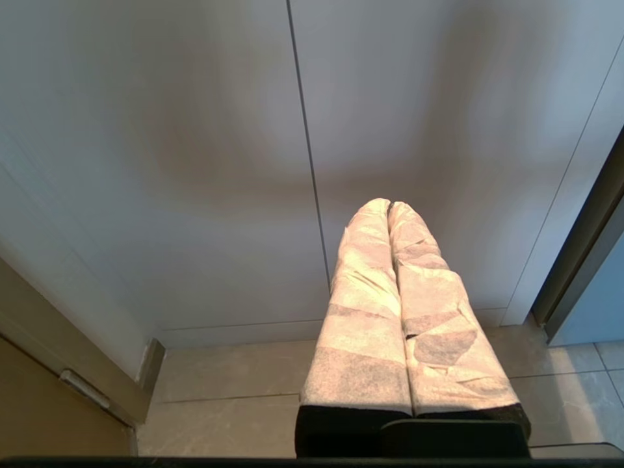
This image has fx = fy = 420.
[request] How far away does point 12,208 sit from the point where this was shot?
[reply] 702 millimetres
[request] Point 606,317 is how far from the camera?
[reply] 978 millimetres
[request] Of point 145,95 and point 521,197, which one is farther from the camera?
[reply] point 521,197
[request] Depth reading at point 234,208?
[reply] 793 millimetres
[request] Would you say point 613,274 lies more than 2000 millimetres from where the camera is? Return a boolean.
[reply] false
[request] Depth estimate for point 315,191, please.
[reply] 768 millimetres
